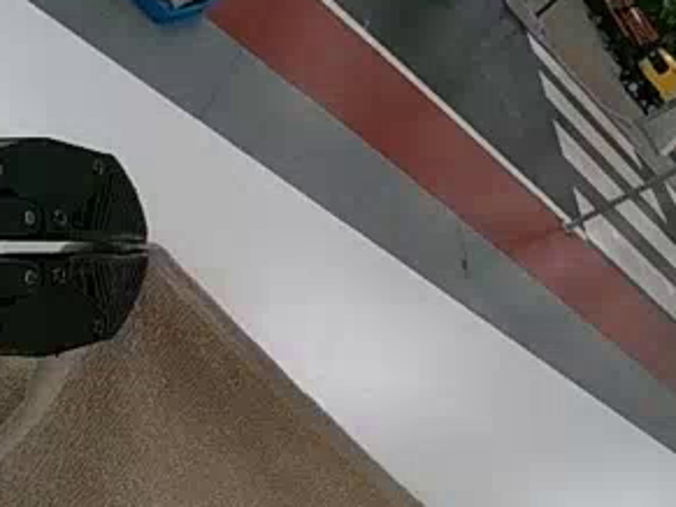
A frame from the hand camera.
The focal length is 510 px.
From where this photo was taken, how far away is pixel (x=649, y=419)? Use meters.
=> Roughly 2.76 m.
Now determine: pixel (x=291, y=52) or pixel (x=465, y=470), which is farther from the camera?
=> Pixel (x=291, y=52).
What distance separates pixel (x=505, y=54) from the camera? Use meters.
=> Roughly 4.62 m.
